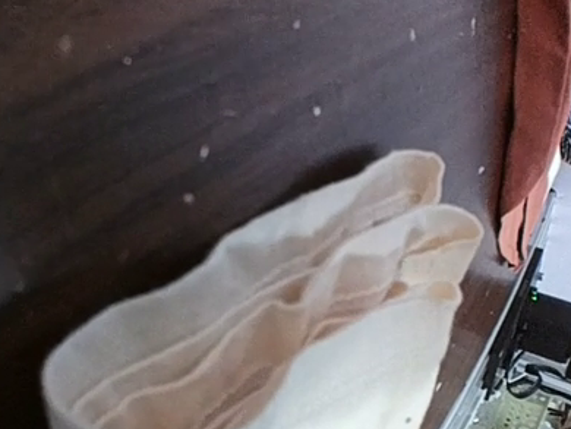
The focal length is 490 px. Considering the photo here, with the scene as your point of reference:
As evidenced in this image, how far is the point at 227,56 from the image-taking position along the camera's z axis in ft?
0.23

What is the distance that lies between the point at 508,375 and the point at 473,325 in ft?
0.63

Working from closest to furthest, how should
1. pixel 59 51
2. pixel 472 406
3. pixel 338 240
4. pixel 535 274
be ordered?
pixel 59 51 < pixel 338 240 < pixel 472 406 < pixel 535 274

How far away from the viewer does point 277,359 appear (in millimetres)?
79

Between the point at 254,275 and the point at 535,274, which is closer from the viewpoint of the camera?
the point at 254,275

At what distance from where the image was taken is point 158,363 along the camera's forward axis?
2.52 inches

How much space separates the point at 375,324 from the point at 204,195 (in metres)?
0.05

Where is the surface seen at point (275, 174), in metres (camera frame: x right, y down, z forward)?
(-0.002, -0.007, 0.085)

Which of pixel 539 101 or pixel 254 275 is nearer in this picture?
pixel 254 275

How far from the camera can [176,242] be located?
0.07 metres

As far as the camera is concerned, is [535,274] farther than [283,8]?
Yes

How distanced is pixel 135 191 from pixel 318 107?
0.142 feet

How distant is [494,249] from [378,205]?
0.21 metres

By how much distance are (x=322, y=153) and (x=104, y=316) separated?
0.05m

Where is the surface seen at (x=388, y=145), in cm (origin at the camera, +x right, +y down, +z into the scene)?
(2.6, -1.7, 12.1)

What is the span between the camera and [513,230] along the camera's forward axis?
0.992 ft

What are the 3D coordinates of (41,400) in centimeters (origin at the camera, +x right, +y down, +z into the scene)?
(-3.1, 2.3, 5.4)

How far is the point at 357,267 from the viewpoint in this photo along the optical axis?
0.317 feet

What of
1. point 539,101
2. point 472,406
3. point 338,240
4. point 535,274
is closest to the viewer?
point 338,240

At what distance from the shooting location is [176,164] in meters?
0.07

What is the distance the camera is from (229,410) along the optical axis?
0.229 feet

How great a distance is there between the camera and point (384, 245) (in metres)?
0.10
